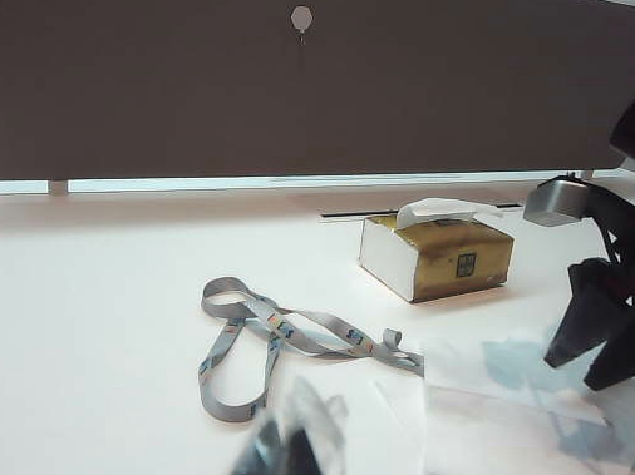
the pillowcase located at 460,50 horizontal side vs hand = Pillowcase not found.
the tissue located at 490,374 forward distance from tips along the gripper's axis = 0.281 m.
